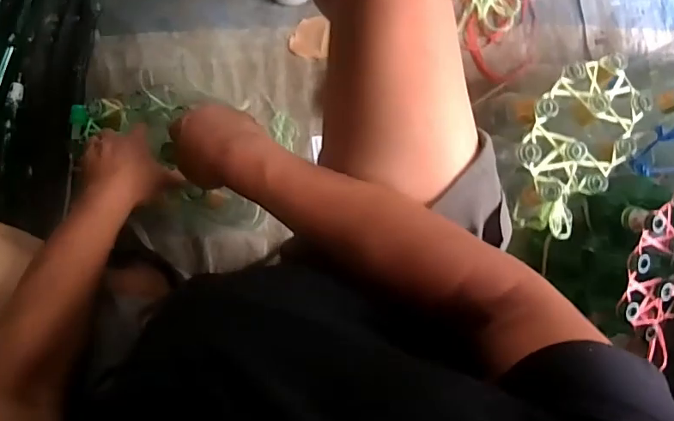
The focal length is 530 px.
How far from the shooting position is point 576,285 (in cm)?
75.4

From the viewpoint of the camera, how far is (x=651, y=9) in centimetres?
87.4

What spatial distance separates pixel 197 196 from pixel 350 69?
284 mm

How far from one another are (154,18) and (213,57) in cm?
13.8

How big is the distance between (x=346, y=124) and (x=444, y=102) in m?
0.090

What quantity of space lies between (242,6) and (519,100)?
51.4 cm

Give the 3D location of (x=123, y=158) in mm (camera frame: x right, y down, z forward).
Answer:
(-241, -48, 562)

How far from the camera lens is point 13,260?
45.6 cm

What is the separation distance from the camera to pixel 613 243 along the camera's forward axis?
0.730 metres

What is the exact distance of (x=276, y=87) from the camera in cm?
90.0

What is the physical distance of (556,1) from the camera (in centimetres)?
85.2

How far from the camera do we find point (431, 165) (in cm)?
44.1

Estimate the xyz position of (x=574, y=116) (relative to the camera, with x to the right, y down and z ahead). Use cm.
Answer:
(32.9, -12.4, 67.5)

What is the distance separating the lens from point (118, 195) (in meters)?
0.516

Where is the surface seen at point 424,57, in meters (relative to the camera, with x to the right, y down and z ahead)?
(0.072, -0.126, 0.420)

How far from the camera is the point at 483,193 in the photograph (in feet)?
1.493
